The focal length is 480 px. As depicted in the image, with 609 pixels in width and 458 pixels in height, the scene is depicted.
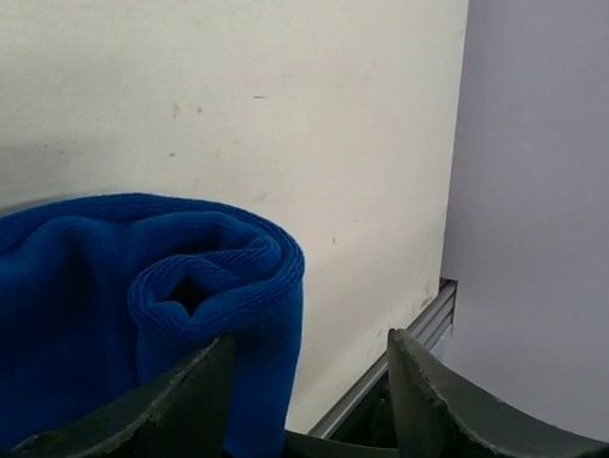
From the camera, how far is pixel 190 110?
0.239 m

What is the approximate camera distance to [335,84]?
346mm

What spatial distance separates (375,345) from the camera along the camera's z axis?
504 millimetres

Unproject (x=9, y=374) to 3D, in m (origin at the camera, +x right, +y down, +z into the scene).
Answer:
(-0.104, 0.051, 0.172)

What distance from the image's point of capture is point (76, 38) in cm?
18.8

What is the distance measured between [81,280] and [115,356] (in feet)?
0.113

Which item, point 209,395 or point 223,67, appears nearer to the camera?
point 209,395

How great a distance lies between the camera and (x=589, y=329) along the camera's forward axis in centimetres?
62.6

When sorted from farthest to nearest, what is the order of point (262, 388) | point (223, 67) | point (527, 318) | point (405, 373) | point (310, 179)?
point (527, 318) > point (310, 179) > point (223, 67) > point (262, 388) > point (405, 373)

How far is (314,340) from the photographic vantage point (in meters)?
0.386

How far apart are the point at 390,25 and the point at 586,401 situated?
595 millimetres

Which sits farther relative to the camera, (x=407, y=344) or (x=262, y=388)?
(x=262, y=388)

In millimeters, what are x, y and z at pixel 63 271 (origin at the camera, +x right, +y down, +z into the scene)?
(-84, 15, 172)

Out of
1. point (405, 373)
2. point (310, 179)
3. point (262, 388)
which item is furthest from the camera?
point (310, 179)

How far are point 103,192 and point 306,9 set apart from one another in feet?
0.578

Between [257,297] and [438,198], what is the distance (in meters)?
0.487

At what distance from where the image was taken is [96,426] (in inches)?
3.05

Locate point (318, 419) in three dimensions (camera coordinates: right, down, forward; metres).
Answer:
(0.012, 0.168, 0.416)

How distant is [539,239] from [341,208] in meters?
0.385

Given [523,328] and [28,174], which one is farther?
[523,328]

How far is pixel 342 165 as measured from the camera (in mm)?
375

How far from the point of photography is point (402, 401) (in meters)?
0.111

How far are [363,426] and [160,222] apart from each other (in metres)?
0.371
